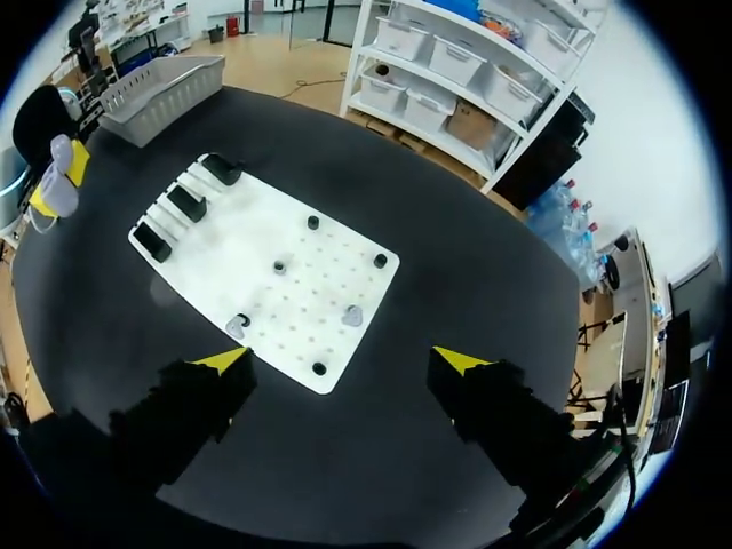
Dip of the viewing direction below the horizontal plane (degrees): 65
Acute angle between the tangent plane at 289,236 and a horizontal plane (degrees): 0
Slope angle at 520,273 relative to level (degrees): 0
